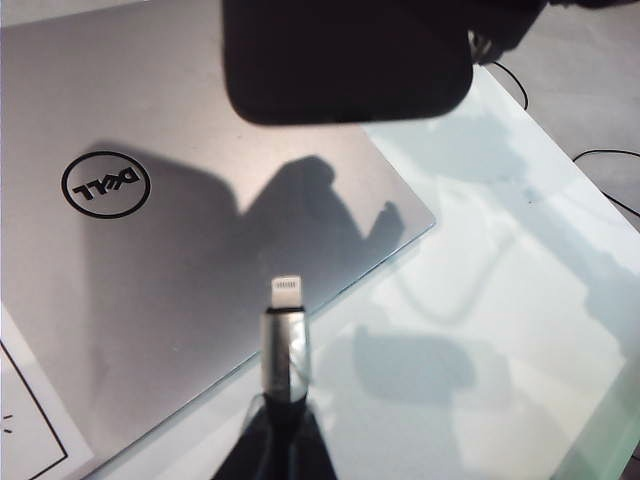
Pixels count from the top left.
Could you tell me how far apart the spot at pixel 200,78 and the spot at pixel 518,30 really are? Tell me briefly.
Best guess: 18.8 cm.

Please tell me the depth of the spot at pixel 308,158 as seen from the camera. Tell me briefly.
Depth: 28.5 cm.

what is distance of the spot at pixel 518,30 to the camera
Tell me briefly.
Close to 17.5 cm.

